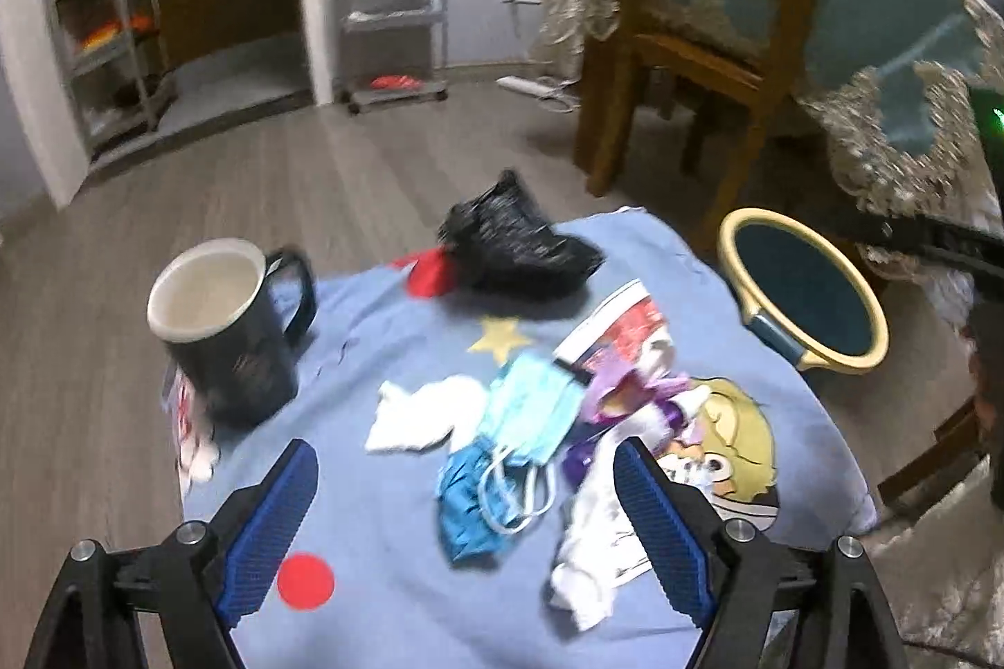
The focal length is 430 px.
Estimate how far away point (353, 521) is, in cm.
24.7
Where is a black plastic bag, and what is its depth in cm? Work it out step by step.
Location: (520, 245)
Edges: (460, 203), (561, 298)
Size in pixels = √((561 − 460)² + (298 − 203)²) = 139 px
Actual size ≈ 12.1 cm
Depth = focal length × actual size ÷ size in pixels = 430 × 12.1 ÷ 139 = 37.4 cm
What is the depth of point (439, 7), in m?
1.050
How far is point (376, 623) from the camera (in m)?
0.205
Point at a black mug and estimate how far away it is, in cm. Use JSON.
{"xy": [229, 325], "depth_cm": 20.9}
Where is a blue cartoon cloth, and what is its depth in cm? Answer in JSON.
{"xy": [402, 609], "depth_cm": 21.2}
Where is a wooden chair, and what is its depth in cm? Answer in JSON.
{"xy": [700, 48], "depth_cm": 54.8}
